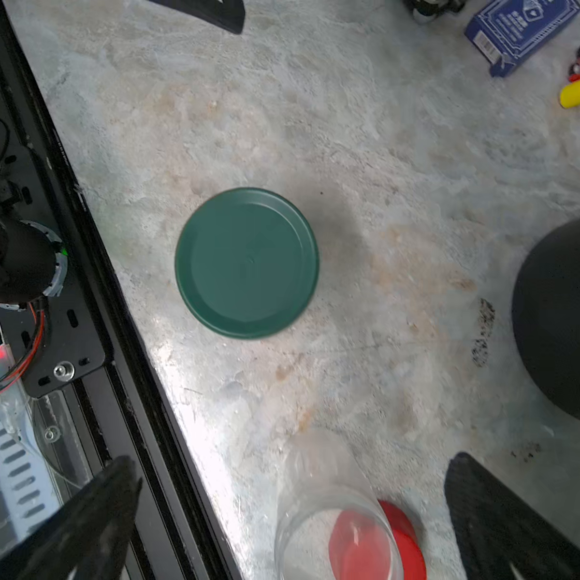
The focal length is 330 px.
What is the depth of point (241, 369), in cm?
28.5
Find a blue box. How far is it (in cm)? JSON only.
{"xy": [510, 29], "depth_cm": 30.3}
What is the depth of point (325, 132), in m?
0.310
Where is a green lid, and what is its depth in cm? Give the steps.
Position in the image: (245, 262)
Endpoints: (246, 188), (246, 338)
Size in the image = 338 − 188 = 150 px
Physical size ≈ 7.9 cm
Distance = focal length × physical size / size in the image = 330 × 7.9 / 150 = 17.4 cm
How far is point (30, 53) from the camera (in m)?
0.316
